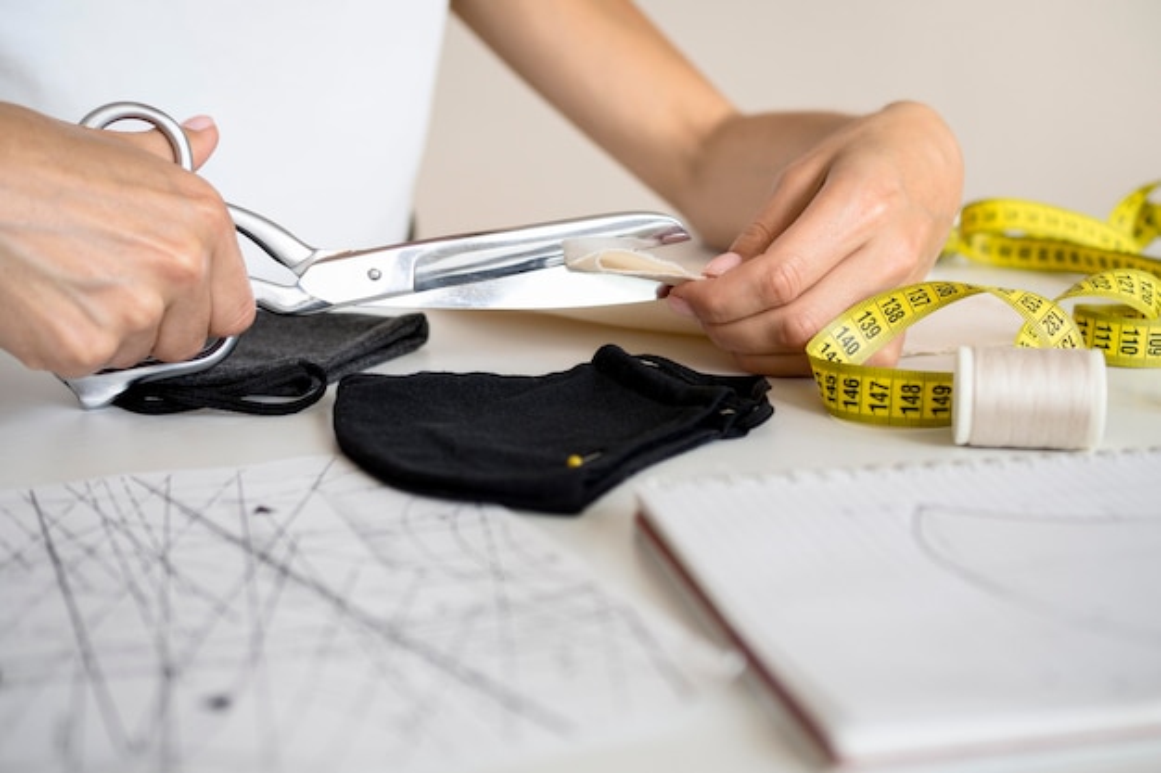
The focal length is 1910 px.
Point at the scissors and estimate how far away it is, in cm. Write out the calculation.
Location: (397, 269)
Edges: (63, 380), (687, 236)
Size in pixels = sqrt((687 - 63)^2 + (380 - 236)^2) = 640 px
Actual size ≈ 22.8 cm
Distance = focal length * actual size / size in pixels = 1910 * 22.8 / 640 = 68.0 cm
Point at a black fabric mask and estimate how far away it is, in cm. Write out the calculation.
Location: (538, 427)
Edges: (338, 442), (772, 408)
Size in pixels = sqrt((772 - 338)^2 + (442 - 408)^2) = 435 px
Actual size ≈ 13.9 cm
Distance = focal length * actual size / size in pixels = 1910 * 13.9 / 435 = 61.0 cm
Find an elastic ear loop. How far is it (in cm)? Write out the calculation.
Location: (234, 393)
Edges: (115, 403), (325, 386)
Size in pixels = sqrt((325 - 115)^2 + (403 - 386)^2) = 211 px
Actual size ≈ 7.2 cm
Distance = focal length * actual size / size in pixels = 1910 * 7.2 / 211 = 65.2 cm
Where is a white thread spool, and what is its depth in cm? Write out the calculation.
Location: (1030, 397)
Edges: (954, 397), (1106, 399)
Size in pixels = sqrt((1106 - 954)^2 + (399 - 397)^2) = 152 px
Actual size ≈ 4.8 cm
Distance = focal length * actual size / size in pixels = 1910 * 4.8 / 152 = 60.3 cm
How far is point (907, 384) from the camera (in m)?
0.640
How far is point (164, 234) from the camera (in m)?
0.598
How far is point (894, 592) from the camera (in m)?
0.492
